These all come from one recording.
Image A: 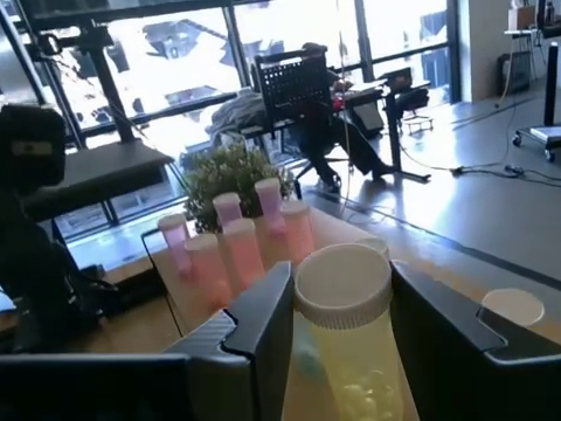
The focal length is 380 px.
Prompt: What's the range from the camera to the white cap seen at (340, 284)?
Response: Approx. 9.3 centimeters

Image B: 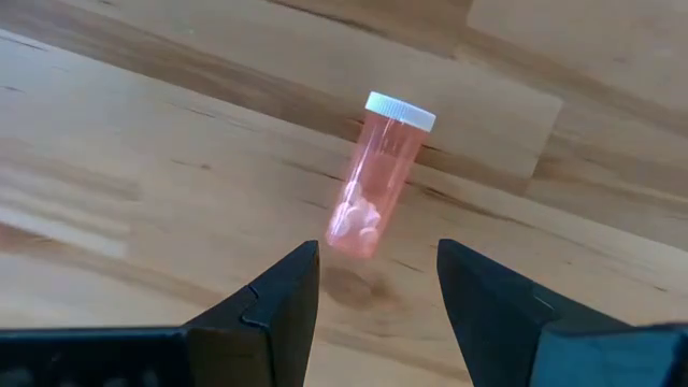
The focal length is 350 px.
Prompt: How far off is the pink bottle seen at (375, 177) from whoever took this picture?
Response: Approx. 14.6 centimeters

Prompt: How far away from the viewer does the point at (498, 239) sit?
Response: Approx. 15.5 centimeters

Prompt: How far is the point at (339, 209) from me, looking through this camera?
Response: Approx. 15.0 centimeters

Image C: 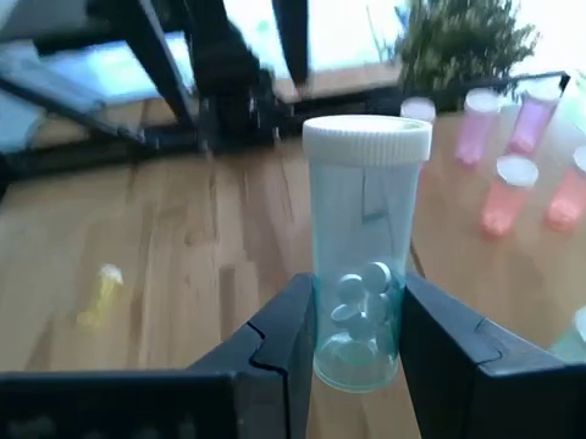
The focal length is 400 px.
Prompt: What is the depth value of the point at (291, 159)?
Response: Approx. 59.2 centimeters

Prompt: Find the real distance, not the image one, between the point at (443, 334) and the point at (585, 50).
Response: Approx. 285.1 centimeters

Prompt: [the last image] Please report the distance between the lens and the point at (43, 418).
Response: Approx. 3.7 centimeters

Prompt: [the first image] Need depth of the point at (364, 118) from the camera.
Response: Approx. 336.5 centimeters

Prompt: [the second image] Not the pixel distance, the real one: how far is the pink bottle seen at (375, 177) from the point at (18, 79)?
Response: Approx. 16.2 centimeters

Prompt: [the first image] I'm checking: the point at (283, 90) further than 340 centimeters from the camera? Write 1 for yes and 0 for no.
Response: 0

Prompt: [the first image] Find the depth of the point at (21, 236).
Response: Approx. 56.1 centimeters

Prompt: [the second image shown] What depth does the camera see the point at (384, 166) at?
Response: Approx. 14.5 centimeters

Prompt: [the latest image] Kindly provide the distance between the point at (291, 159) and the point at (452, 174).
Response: Approx. 29.4 centimeters

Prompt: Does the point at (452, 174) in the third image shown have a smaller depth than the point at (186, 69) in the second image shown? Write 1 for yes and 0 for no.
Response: 0

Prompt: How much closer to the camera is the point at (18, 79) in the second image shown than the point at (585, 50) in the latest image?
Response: 200.7 centimeters

